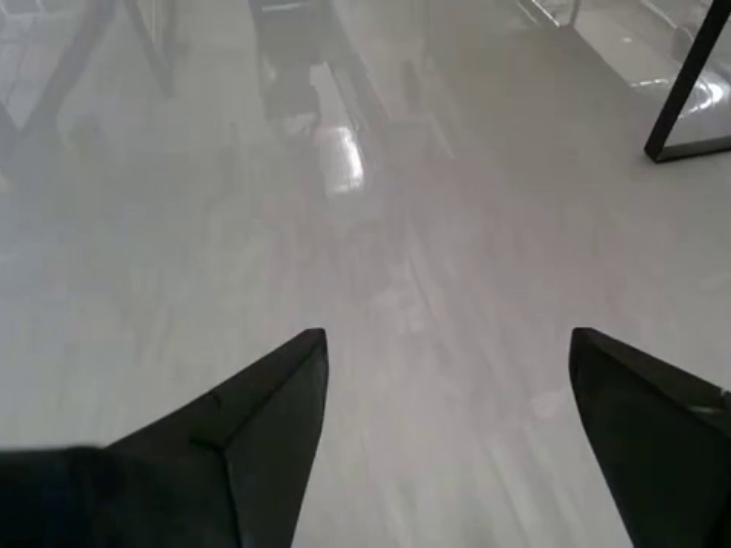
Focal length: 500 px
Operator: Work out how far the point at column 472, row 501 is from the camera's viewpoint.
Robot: 15.9 cm.
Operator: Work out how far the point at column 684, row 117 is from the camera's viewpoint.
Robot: 28.2 cm.
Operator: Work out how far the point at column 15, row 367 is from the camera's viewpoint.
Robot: 19.9 cm.
